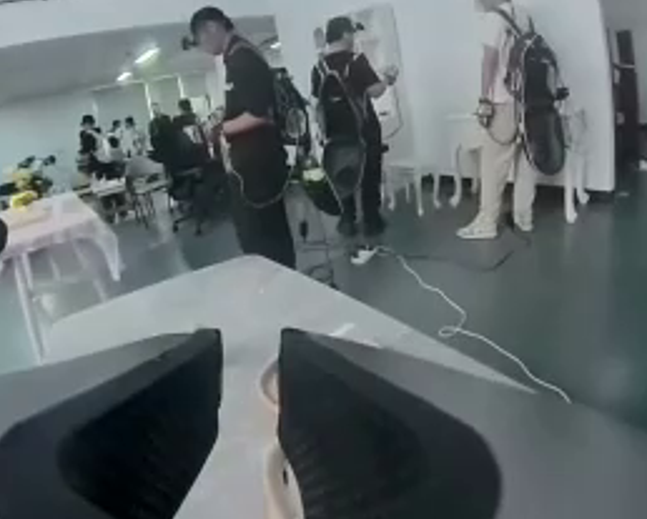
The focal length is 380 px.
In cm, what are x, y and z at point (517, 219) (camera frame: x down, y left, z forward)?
(-22.9, -140.1, 267.6)

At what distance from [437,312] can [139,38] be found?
14.572 feet

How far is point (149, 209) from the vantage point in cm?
404.1

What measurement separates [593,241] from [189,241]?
3.138 metres

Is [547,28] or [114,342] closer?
[114,342]

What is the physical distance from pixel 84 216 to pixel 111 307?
107.9 cm

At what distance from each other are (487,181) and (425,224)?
618 mm

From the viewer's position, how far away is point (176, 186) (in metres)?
3.270

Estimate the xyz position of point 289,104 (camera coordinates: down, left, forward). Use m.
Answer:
(-0.659, 0.134, 1.524)

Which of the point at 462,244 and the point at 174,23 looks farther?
the point at 174,23

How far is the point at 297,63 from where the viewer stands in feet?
13.649

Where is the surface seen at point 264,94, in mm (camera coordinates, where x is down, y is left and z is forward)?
(-682, 236, 1455)

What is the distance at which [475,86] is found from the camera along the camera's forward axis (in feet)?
9.729

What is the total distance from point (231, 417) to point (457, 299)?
1776 millimetres

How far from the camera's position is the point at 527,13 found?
228.4 centimetres

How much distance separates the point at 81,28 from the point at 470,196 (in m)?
4.261

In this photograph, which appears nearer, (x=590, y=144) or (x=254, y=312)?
(x=254, y=312)

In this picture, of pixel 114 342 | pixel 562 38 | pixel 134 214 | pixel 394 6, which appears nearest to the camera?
pixel 114 342

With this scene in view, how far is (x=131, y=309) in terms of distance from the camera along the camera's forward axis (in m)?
0.928

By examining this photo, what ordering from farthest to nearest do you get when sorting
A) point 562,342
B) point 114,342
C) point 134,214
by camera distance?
point 134,214
point 562,342
point 114,342

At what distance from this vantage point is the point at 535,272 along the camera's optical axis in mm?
2206

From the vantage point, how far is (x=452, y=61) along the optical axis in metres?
2.967

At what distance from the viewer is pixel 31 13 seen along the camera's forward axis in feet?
8.286
